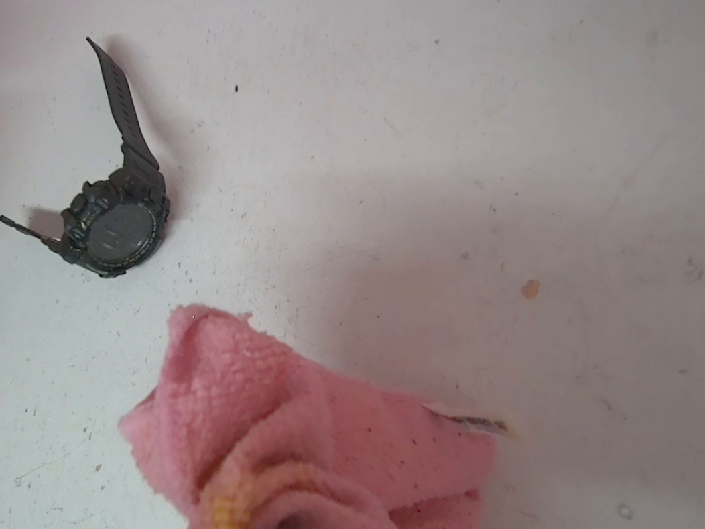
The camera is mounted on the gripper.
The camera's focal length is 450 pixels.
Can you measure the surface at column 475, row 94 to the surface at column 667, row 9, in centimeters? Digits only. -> 7.5
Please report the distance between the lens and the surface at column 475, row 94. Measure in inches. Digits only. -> 9.0
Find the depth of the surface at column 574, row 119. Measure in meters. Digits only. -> 0.221
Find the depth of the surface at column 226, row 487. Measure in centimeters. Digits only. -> 7.5
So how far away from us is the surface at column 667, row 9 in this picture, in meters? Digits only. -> 0.227
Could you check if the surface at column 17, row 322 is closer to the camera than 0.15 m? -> No.
